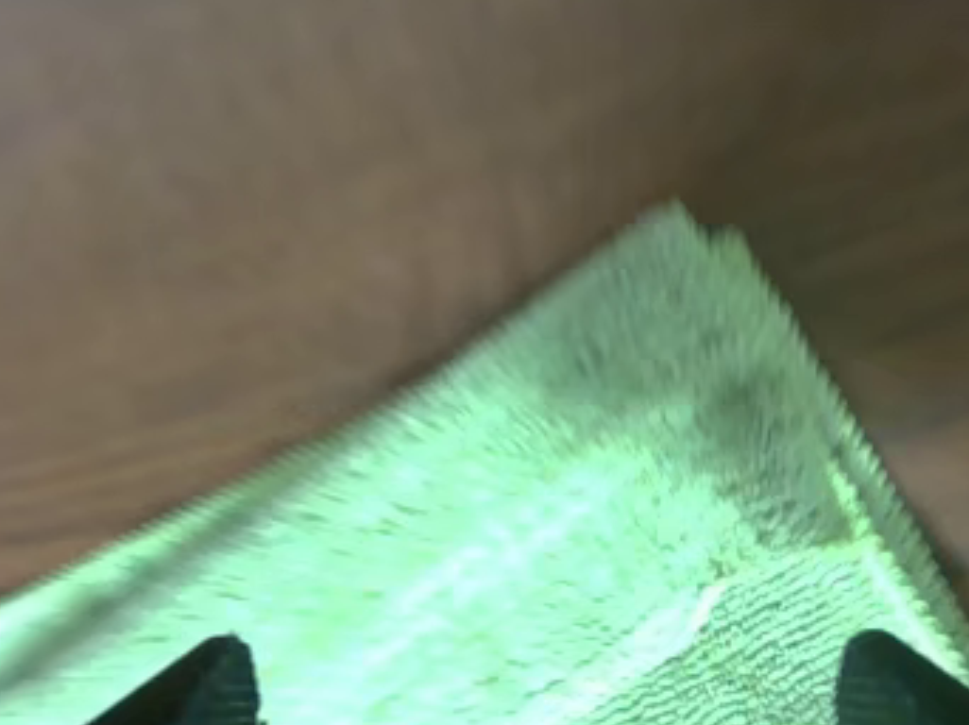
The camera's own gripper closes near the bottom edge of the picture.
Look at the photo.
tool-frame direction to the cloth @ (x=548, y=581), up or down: down
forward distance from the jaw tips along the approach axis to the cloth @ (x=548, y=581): 7 cm
